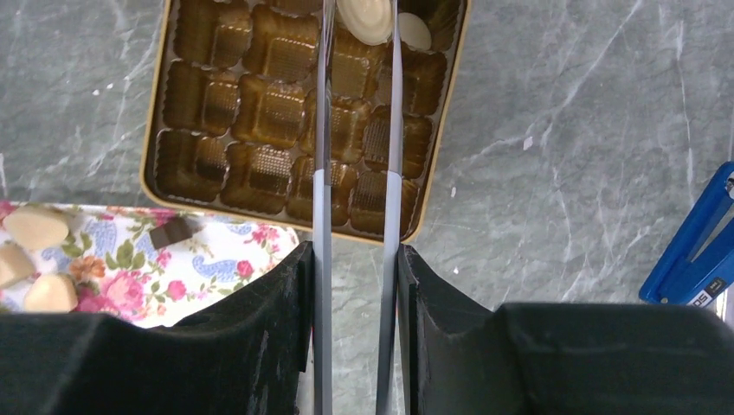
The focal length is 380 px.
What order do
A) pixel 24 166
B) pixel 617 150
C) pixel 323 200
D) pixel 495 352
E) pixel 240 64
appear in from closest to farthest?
pixel 495 352 → pixel 323 200 → pixel 240 64 → pixel 24 166 → pixel 617 150

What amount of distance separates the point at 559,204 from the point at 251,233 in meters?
0.260

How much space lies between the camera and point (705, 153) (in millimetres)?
336

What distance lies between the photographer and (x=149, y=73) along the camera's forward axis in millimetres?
274

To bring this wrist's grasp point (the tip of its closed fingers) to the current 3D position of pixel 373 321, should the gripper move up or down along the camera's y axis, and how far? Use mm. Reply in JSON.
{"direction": "down", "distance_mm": 79}

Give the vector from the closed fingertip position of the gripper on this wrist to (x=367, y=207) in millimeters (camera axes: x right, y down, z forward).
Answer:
(1, -18, 107)

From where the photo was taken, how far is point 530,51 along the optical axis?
0.306m

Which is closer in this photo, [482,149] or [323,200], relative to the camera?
[323,200]

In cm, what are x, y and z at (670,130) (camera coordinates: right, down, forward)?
(26.3, -6.7, 32.9)

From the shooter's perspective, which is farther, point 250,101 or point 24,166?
point 24,166

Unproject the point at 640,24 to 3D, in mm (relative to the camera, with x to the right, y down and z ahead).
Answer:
(225, -153, 314)

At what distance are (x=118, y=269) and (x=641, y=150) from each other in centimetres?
44.5

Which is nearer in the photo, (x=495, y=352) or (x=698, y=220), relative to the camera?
(x=495, y=352)

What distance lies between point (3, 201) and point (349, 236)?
0.244 metres

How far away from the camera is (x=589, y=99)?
12.47 inches

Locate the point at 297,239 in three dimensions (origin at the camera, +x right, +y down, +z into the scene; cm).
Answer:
(-5.9, 2.6, 29.2)

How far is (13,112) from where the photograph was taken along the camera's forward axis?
266 mm

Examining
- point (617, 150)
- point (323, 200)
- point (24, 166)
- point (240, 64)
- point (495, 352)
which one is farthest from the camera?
point (617, 150)

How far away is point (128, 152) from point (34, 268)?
11.0cm

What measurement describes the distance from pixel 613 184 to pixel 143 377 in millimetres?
374

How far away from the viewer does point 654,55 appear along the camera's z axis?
31.9 cm

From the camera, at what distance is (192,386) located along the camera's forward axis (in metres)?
0.053

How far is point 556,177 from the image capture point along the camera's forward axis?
322 mm

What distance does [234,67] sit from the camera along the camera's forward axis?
233 millimetres

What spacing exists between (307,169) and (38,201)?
8.16 inches

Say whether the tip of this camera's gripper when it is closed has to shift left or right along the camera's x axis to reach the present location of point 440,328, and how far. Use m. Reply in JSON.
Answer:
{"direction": "right", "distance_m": 0.017}

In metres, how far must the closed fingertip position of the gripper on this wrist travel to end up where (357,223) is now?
0.106
